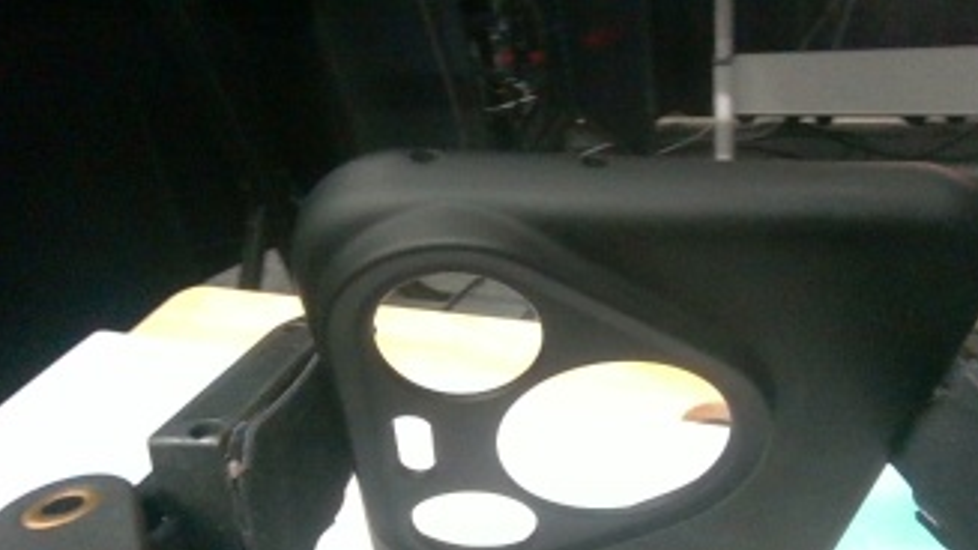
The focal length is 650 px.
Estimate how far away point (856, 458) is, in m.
0.084
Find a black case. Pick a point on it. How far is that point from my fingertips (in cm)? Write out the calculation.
Where the fingertips would meet: at (606, 344), depth: about 11.2 cm
Black case: at (791, 279), depth: about 6.9 cm
Ahead = object depth - fingertip depth = 6.9 - 11.2 = -4.3 cm
Right of the fingertips: about 1.6 cm
Down from the fingertips: about -0.9 cm
Distance = sqrt(ahead^2 + right^2 + down^2) = sqrt((-4.3)^2 + 1.6^2 + (-0.9)^2) = 4.7 cm
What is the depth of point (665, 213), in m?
0.066
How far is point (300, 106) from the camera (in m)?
1.392
